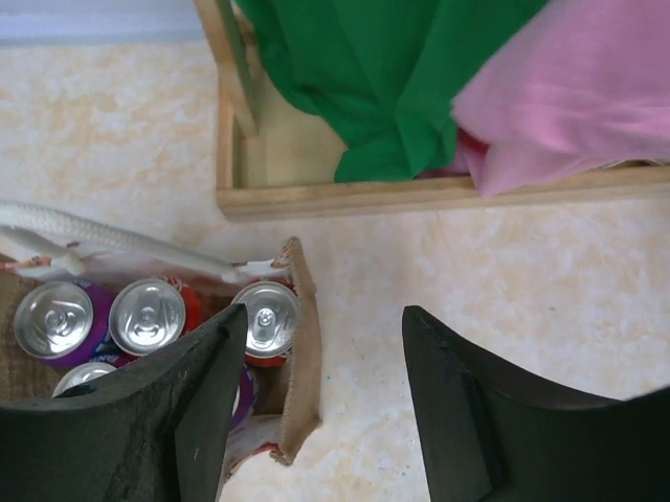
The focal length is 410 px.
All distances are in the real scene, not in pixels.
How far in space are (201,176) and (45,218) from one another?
0.293 metres

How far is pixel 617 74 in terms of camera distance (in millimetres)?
106

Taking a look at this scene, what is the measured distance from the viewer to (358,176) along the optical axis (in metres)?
0.399

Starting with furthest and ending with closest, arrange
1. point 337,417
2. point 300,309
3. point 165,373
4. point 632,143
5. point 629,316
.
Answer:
point 629,316 → point 337,417 → point 300,309 → point 632,143 → point 165,373

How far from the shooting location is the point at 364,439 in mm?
377

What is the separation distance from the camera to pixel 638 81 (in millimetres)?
105

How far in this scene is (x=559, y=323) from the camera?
40.9 cm

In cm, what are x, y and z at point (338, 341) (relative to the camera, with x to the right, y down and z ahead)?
(0.4, 8.5, 40.0)

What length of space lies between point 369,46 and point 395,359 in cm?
27.5

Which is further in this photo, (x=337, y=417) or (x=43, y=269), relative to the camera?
(x=337, y=417)

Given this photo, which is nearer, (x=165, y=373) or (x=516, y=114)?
(x=165, y=373)

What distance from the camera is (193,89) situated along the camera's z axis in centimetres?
46.9

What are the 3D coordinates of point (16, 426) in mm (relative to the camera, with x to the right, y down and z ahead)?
(-34, 18, 43)

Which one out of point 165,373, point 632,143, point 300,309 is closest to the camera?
point 165,373

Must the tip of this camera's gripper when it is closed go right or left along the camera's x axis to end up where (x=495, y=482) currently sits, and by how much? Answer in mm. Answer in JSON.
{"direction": "right", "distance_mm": 30}

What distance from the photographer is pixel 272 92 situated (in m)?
0.464

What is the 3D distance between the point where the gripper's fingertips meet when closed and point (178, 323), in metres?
0.177

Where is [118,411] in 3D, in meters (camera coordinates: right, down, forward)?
(-0.032, 0.023, 0.061)

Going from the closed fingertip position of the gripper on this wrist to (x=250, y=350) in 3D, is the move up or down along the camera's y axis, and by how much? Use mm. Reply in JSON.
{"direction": "down", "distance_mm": 47}

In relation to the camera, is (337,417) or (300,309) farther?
(337,417)

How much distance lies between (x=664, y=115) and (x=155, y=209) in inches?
16.73

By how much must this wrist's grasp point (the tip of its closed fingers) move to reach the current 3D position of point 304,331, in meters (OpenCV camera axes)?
(-0.017, 0.031, 0.124)

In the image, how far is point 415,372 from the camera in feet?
0.412

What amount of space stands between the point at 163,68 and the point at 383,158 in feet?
0.946

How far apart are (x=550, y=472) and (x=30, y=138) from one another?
559mm

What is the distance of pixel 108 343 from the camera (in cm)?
29.7

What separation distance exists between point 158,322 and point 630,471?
291mm
